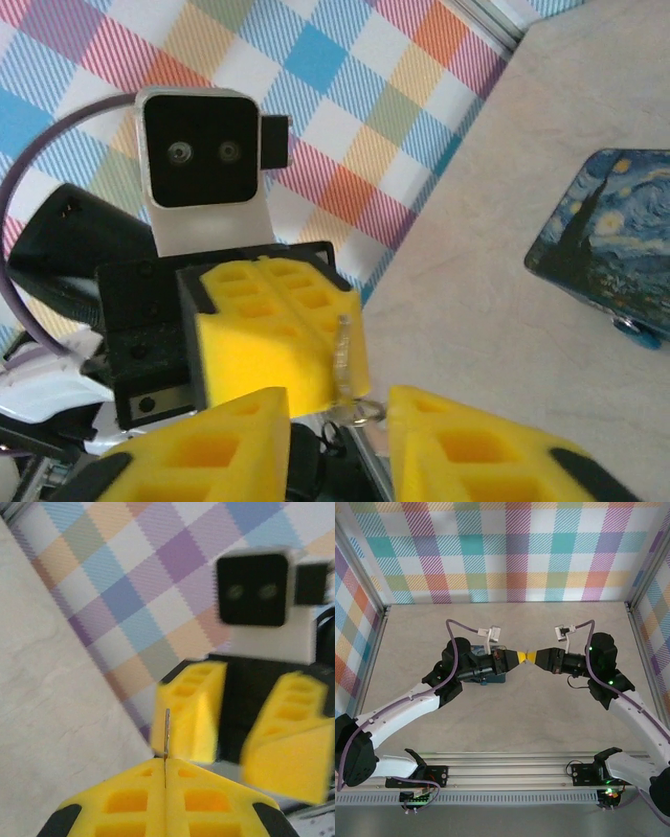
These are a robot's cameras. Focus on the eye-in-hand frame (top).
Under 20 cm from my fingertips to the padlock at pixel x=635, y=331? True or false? false
